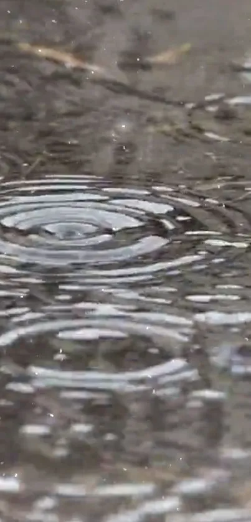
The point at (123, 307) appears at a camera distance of 49.5 centimetres.
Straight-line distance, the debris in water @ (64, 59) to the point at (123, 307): 28.2 centimetres.
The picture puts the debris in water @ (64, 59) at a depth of 73.6 centimetres.
